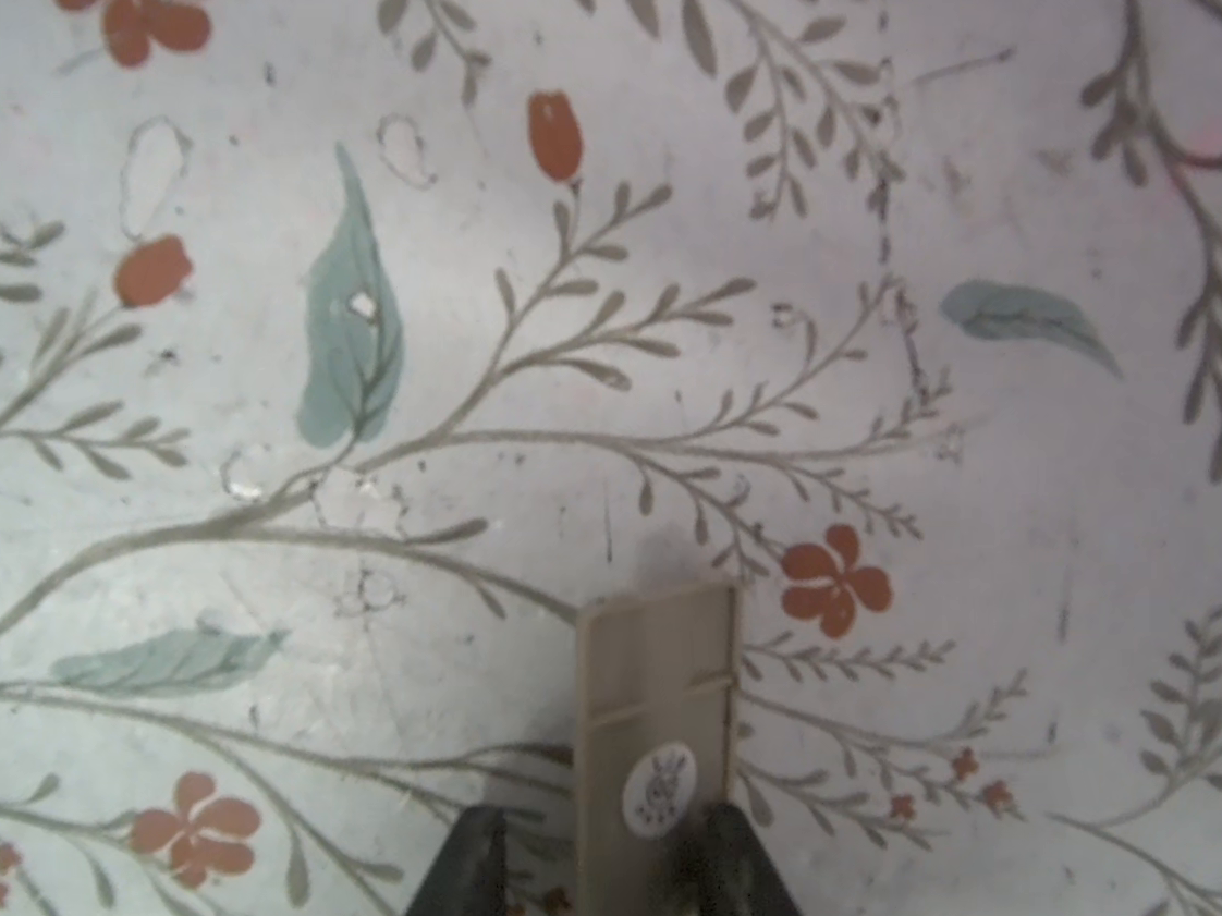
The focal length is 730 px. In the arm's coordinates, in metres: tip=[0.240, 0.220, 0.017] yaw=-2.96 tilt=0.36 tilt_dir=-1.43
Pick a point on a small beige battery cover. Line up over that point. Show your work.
Small beige battery cover: pixel (658, 646)
Where the gripper would land: (594, 847)
Offset right in the image ≈ 0.008 m
Offset up in the image ≈ 0.026 m
Image right, in the arm's axes = (cos(yaw), sin(yaw)) = (cos(-2.96), sin(-2.96)) = (-0.984, -0.181)
Image up, in the arm's axes = (-sin(yaw), cos(yaw)) = (0.181, -0.984)
Move = offset right × image right + offset up × image up = 0.008 × (-0.984, -0.181) + 0.026 × (0.181, -0.984) = (-0.003, -0.027) m
Target = tip + move = (0.240, 0.220) + (-0.003, -0.027) = (0.237, 0.193) m
Length of the move = √((-0.003)² + (-0.027)²) = 0.027 m
Lined up before moving (within 0.02 m)? 0.027 ≥ 0.02, so no
